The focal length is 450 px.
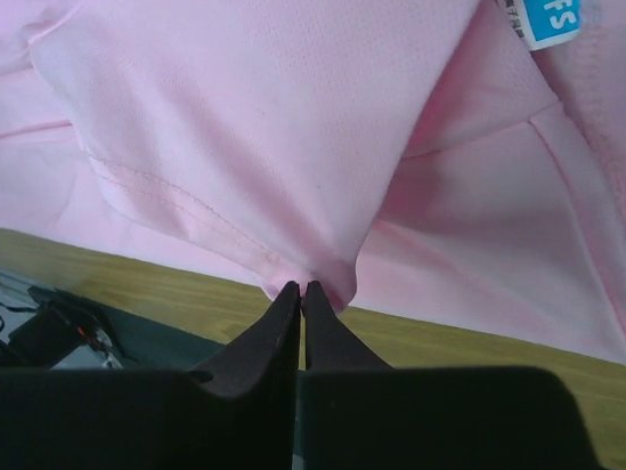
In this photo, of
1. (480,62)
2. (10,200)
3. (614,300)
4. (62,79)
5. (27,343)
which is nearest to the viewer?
(480,62)

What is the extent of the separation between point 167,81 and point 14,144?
23.9cm

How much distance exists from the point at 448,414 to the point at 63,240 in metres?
0.431

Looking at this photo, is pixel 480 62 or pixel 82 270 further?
pixel 82 270

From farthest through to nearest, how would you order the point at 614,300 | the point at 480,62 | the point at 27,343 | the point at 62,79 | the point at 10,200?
the point at 27,343 → the point at 10,200 → the point at 62,79 → the point at 614,300 → the point at 480,62

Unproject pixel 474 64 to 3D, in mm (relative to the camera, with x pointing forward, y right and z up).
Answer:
(115, 42, 44)

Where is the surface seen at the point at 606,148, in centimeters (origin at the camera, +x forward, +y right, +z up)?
(11.5, 7.6, 2.2)

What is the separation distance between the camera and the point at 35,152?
0.320 m

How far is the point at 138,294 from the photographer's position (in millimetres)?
379

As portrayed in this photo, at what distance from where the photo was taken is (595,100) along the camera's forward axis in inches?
4.31

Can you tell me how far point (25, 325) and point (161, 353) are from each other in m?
0.196

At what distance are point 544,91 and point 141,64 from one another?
5.33 inches

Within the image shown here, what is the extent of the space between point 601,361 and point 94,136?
21.3cm

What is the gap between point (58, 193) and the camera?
342mm

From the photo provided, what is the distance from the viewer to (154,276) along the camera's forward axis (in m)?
0.337

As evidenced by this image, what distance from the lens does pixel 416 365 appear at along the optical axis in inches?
8.55

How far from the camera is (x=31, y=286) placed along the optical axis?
58.8 cm

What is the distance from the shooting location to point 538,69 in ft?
0.363

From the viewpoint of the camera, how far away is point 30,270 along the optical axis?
552 millimetres

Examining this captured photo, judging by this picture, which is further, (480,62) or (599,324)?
(599,324)

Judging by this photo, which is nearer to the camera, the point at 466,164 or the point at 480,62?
the point at 480,62

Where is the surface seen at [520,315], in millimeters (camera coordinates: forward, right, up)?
(161, 75, -29)

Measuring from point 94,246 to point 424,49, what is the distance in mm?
327
